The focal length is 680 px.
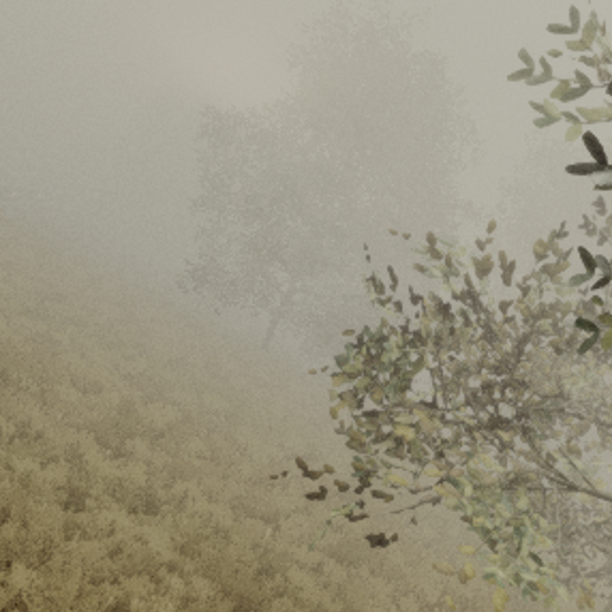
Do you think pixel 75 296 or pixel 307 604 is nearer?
pixel 307 604

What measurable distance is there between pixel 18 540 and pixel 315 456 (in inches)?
424

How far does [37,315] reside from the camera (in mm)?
18180

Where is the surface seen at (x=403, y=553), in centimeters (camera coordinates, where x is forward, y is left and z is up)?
(1264, -191, -482)

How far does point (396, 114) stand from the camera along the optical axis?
110 feet

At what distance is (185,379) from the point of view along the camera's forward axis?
62.1 feet

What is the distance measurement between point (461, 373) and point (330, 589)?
144 inches

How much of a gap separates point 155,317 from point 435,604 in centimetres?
1878

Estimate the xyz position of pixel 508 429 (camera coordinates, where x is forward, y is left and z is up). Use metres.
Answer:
(8.29, -2.58, -1.57)

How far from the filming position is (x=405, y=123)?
3353 centimetres

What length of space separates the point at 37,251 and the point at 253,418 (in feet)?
52.9

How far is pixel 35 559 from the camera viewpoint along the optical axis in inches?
270

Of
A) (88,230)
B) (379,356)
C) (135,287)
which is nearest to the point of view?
(379,356)

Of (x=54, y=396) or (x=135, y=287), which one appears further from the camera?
(x=135, y=287)

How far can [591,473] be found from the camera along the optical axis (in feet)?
38.2

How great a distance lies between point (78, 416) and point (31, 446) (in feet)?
7.94

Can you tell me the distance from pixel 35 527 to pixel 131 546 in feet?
4.44

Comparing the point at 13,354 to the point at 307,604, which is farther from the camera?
the point at 13,354

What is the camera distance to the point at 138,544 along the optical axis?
810 centimetres

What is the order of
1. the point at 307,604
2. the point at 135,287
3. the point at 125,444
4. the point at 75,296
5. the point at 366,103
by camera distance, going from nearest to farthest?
1. the point at 307,604
2. the point at 125,444
3. the point at 75,296
4. the point at 366,103
5. the point at 135,287
